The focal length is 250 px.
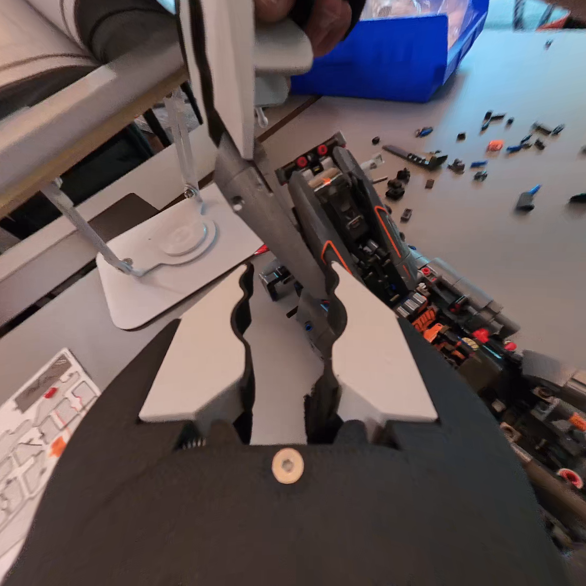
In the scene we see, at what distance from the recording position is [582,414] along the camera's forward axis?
0.479 feet

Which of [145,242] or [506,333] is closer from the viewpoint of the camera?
[506,333]

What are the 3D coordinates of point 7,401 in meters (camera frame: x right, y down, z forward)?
(-0.284, 0.109, 0.249)

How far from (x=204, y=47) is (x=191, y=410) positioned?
181 millimetres

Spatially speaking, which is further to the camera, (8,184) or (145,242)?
(145,242)

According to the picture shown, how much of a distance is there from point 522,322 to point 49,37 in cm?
38.1

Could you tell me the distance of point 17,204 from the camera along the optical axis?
15.2 centimetres

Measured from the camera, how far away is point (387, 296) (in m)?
0.176

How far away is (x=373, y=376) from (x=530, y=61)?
64.1 cm

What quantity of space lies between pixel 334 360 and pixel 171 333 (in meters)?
0.055

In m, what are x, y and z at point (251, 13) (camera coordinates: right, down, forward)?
(-0.018, -0.123, 0.109)

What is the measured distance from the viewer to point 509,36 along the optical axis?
46.9 cm

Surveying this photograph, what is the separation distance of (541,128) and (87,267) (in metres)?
0.620

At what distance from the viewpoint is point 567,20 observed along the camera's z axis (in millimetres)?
1075

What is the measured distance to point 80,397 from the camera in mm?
239

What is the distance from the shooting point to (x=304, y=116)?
0.453 metres

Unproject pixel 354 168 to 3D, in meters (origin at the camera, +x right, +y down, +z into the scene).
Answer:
(0.039, -0.080, 0.161)

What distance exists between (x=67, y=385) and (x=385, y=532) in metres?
0.319

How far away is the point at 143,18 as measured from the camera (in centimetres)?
17.3

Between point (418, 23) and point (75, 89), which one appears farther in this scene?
point (418, 23)

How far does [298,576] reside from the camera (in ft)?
0.123

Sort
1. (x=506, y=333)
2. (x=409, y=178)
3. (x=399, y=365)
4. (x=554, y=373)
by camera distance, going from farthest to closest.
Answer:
(x=409, y=178) > (x=506, y=333) > (x=554, y=373) > (x=399, y=365)

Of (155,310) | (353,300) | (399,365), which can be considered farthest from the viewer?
(155,310)
